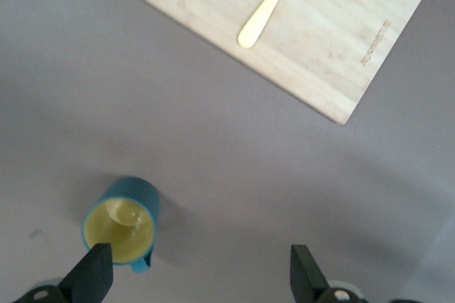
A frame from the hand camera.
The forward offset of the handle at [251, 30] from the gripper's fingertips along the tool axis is 24.6 cm.
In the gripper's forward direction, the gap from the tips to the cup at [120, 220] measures 24.0 cm.
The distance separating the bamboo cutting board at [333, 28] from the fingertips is 37.2 cm.
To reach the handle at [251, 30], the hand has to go right.
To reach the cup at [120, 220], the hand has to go left.
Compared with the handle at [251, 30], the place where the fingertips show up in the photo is lower.
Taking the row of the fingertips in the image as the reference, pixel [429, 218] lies above it.
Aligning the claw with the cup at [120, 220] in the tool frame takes 12.4 cm to the left and 5.8 cm down.
